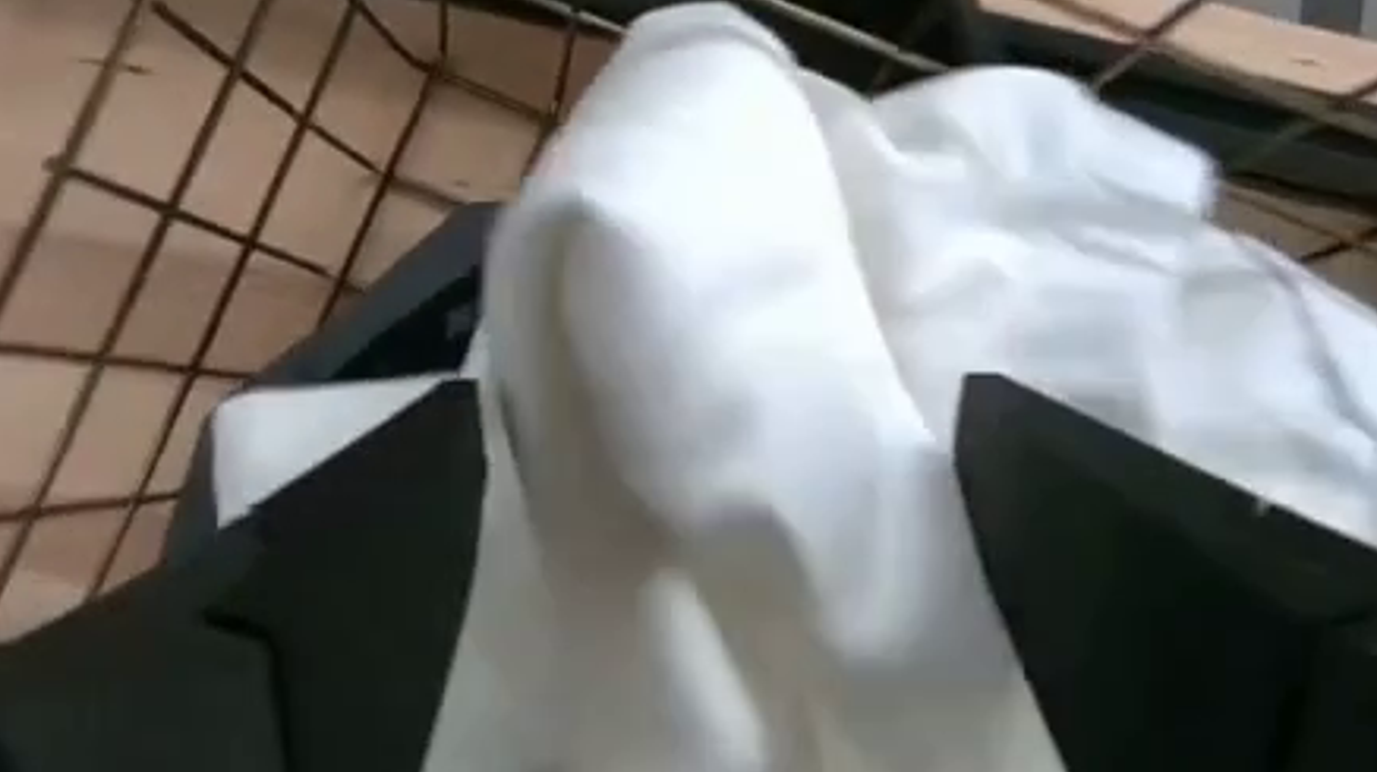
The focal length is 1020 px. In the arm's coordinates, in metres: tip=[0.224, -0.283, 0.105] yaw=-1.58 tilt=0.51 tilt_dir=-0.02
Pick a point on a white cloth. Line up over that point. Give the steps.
White cloth: at (877, 367)
Spot straight below the gripper: (739, 411)
Gap right in the picture ≈ 0.015 m
Gap up in the picture ≈ 0.005 m
Picture right, in the arm's axes = (cos(yaw), sin(yaw)) = (cos(-1.58), sin(-1.58)) = (-0.009, -1.000)
Picture up, in the arm's axes = (-sin(yaw), cos(yaw)) = (1.000, -0.009)
Move = gap right * picture right + gap up * picture up = 0.015 * (-0.009, -1.000) + 0.005 * (1.000, -0.009) = (0.005, -0.015) m
Goal = tip + move = (0.224, -0.283) + (0.005, -0.015) = (0.229, -0.298) m
Distance to move = sqrt(0.005^2 + (-0.015)^2) = 0.016 m
Lined up already (within 0.02 m)? 0.016 < 0.02, so yes
